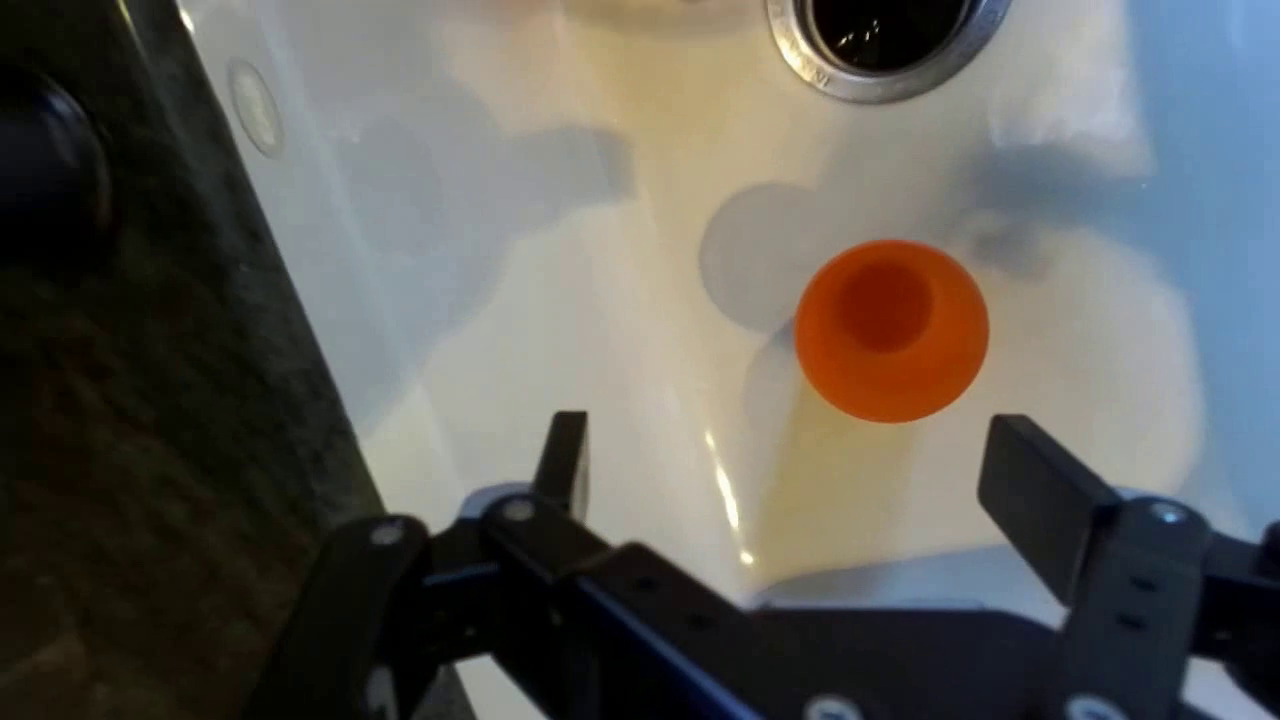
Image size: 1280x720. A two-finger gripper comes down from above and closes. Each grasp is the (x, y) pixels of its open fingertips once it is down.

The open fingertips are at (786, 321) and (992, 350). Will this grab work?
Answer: Yes

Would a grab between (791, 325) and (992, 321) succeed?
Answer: Yes

